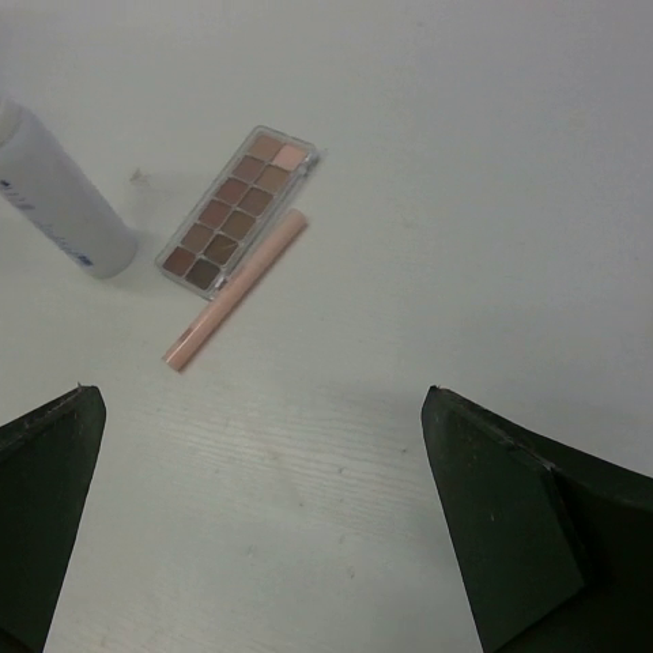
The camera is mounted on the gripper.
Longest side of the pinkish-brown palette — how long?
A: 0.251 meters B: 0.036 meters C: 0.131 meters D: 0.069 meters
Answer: C
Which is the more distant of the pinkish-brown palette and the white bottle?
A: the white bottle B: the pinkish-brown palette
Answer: B
